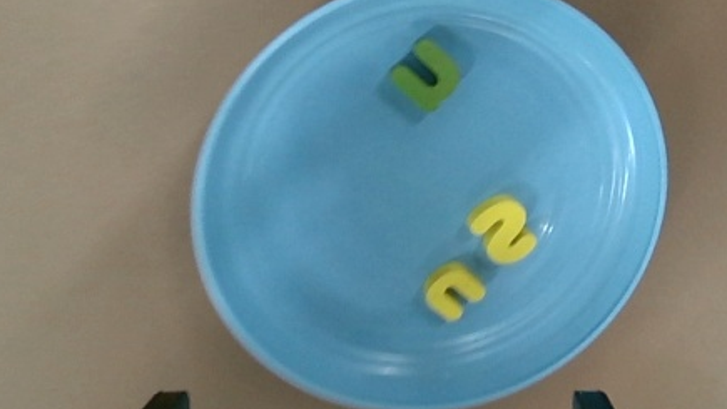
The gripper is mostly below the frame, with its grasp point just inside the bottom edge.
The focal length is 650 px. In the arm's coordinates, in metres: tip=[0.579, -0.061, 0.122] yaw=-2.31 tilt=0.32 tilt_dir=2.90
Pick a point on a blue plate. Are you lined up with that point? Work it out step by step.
Blue plate: at (320, 204)
Spot straight below the gripper: (354, 202)
Offset right in the picture ~ -0.014 m
Offset up in the picture ~ 0.001 m
Picture right, in the arm's axes = (cos(yaw), sin(yaw)) = (cos(-2.31), sin(-2.31)) = (-0.674, -0.739)
Picture up, in the arm's axes = (-sin(yaw), cos(yaw)) = (0.739, -0.674)
Move = offset right * picture right + offset up * picture up = -0.014 * (-0.674, -0.739) + 0.001 * (0.739, -0.674) = (0.010, 0.010) m
Target = tip + move = (0.579, -0.061) + (0.010, 0.010) = (0.589, -0.051) m
Length of the move = sqrt(0.010**2 + 0.010**2) = 0.014 m
Lined up (within 0.02 m)? 0.014 < 0.02, so yes
